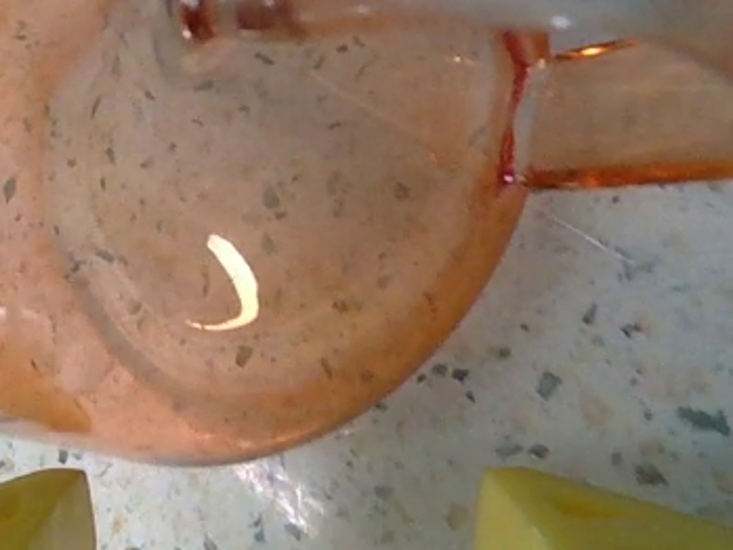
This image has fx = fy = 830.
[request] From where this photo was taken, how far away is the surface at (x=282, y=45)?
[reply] 13.0 cm
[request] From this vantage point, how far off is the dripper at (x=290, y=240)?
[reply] 12.6 cm
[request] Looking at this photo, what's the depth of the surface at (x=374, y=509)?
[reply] 11.7 cm
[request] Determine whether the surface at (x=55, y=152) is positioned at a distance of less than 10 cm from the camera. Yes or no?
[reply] no
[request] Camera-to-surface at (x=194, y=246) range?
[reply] 13.3 cm
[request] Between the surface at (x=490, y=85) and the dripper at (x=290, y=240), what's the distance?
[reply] 3.7 cm
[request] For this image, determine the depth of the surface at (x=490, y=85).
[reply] 11.5 cm
